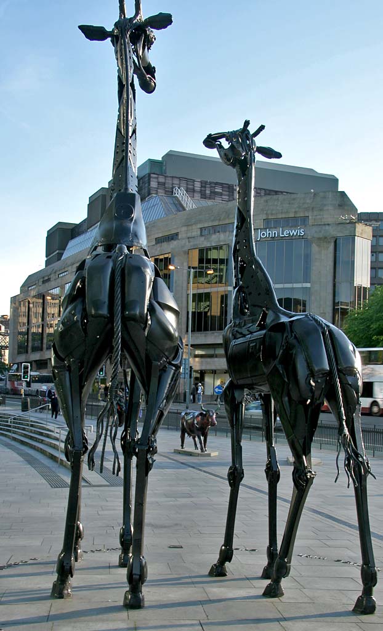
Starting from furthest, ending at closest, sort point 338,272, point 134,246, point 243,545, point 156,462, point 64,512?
point 338,272 → point 156,462 → point 64,512 → point 243,545 → point 134,246

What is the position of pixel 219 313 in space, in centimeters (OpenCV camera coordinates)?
(291, -16, 6619)

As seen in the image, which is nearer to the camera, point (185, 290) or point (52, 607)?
point (52, 607)

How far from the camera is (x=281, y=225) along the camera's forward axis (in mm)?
62625

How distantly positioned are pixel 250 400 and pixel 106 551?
9.69 feet

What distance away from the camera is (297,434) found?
21.5 feet

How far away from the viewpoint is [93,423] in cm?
3725

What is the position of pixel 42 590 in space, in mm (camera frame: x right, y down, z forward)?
(-1519, 2803, 6512)

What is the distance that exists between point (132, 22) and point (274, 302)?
3712 millimetres

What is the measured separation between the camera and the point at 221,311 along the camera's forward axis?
65.9 meters

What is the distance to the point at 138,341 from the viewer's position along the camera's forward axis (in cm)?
654

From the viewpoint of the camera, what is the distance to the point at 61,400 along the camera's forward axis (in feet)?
21.9

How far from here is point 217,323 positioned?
6650 centimetres

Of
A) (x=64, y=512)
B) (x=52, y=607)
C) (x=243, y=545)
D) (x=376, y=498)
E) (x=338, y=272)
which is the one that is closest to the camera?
(x=52, y=607)

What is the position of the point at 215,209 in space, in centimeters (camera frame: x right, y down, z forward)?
(256, -1119, 6712)

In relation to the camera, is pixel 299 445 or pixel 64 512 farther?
pixel 64 512

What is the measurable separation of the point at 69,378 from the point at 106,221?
1.86 m

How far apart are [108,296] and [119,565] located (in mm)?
3280

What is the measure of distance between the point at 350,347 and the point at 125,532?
139 inches

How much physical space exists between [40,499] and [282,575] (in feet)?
22.9

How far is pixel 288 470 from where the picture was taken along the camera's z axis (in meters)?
17.4

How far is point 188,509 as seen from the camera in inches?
443

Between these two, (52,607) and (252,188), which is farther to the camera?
(252,188)
